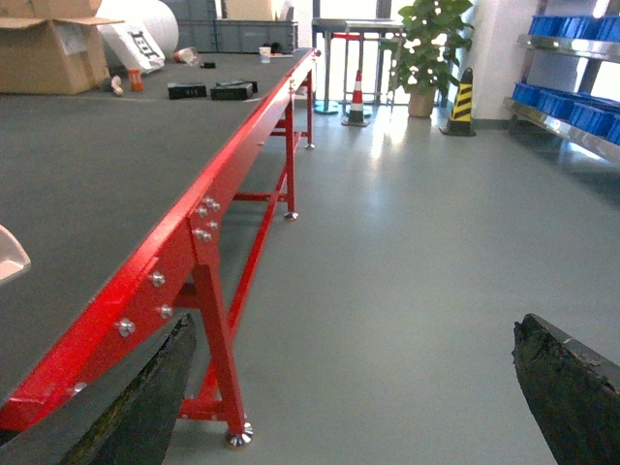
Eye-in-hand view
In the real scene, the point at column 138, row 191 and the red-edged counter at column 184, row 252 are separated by 0.190 m, point to point.
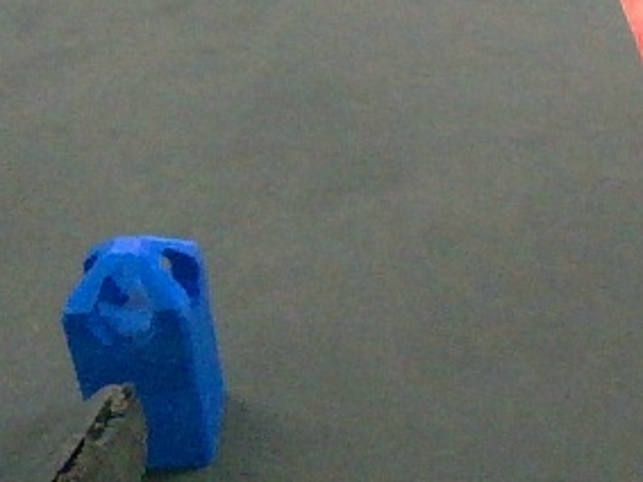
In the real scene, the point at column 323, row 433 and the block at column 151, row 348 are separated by 0.089 m, point to point.
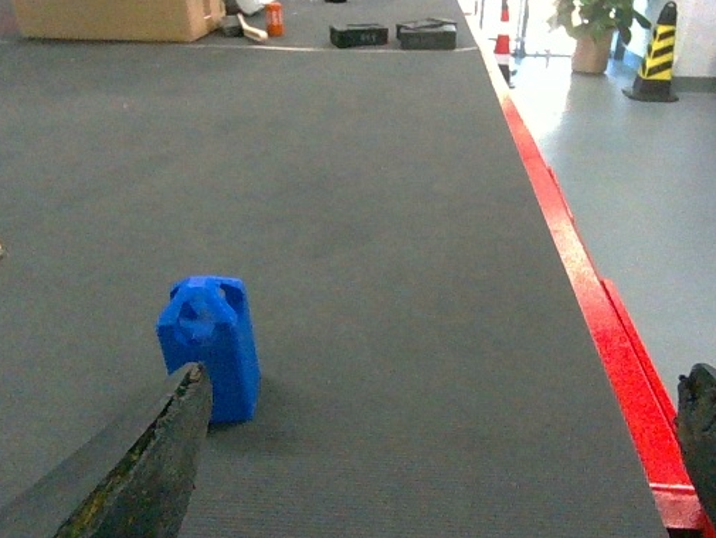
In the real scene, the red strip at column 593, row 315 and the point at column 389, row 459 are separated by 0.229 m, point to point.
